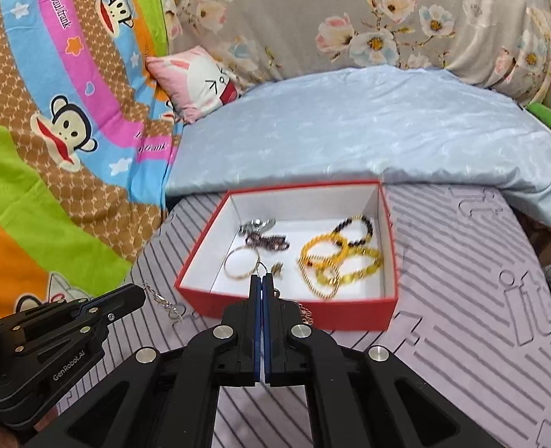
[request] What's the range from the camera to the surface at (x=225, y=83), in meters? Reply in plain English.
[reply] The estimated depth of the surface at (x=225, y=83) from the camera is 0.972 m.
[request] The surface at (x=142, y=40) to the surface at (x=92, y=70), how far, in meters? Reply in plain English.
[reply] Taking depth into account, the surface at (x=142, y=40) and the surface at (x=92, y=70) are 0.329 m apart.
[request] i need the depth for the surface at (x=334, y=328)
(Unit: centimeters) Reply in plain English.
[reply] In this image, the depth of the surface at (x=334, y=328) is roughly 23.7 cm.
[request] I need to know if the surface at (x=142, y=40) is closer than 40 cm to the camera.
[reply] No
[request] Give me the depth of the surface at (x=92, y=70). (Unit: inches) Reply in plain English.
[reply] From the lens, the surface at (x=92, y=70) is about 18.1 in away.
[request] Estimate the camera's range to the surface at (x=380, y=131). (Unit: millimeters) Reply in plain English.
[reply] The distance from the camera to the surface at (x=380, y=131) is 484 mm.
